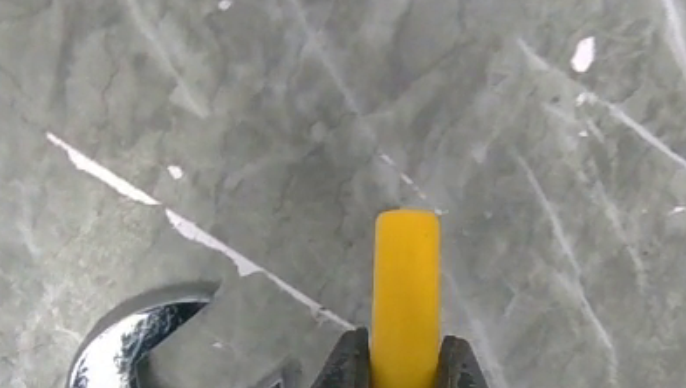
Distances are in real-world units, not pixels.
Q: The spot at 514,277 is how far from the spot at 175,324?
A: 7.9 cm
Q: Pick the farther one: the spot at 412,292 or the spot at 632,263.
A: the spot at 632,263
Q: the depth at the spot at 514,277?
A: 18.0 cm
Q: How far does the camera sit from the spot at 486,201?
A: 17.7 cm
Q: is the camera less than 7.6 cm away from the spot at 306,212
A: no
Q: is the spot at 576,30 further away than 10 cm from cam
A: yes
Q: I want to know how far the spot at 412,292 is from the spot at 486,201.
A: 5.9 cm
